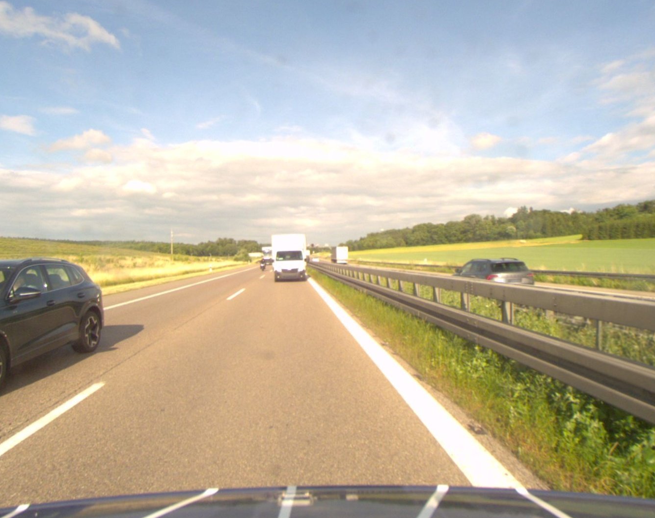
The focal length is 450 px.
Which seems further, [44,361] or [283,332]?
[283,332]

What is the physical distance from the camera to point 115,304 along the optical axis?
16.9 metres

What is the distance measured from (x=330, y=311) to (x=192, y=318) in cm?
404

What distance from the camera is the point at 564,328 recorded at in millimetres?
4133

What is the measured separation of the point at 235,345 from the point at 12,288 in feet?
13.1

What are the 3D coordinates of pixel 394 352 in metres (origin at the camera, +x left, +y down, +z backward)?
(-1.06, 1.55, -7.51)

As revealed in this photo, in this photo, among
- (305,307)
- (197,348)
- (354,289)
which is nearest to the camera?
(197,348)

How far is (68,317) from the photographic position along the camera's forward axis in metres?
6.66

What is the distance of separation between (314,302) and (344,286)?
10.6ft

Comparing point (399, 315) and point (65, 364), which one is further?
point (399, 315)

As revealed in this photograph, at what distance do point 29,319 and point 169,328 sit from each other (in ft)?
17.4

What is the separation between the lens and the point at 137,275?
3437 centimetres

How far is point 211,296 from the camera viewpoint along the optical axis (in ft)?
64.4

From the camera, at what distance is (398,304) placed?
9.39 metres

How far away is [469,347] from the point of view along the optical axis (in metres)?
5.65

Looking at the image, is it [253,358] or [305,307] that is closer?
[253,358]

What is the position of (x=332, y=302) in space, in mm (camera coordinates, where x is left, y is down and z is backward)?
(-69, 1547, -15965)

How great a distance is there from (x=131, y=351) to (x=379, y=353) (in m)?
4.57

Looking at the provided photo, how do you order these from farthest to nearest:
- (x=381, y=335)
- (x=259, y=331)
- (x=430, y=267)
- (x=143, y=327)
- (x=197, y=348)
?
(x=430, y=267) > (x=143, y=327) > (x=259, y=331) > (x=381, y=335) > (x=197, y=348)

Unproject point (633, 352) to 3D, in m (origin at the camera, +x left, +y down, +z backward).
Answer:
(-2.11, 0.66, -3.31)

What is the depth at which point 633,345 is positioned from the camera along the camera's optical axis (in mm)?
3291

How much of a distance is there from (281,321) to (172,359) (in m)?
4.38

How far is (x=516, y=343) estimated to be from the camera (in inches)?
200
